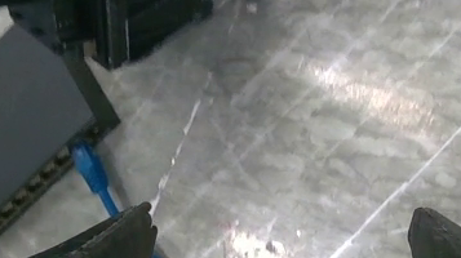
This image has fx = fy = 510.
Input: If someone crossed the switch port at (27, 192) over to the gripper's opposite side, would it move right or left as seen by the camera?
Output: Right.
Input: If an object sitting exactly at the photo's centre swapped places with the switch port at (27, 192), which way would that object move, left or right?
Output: Left.
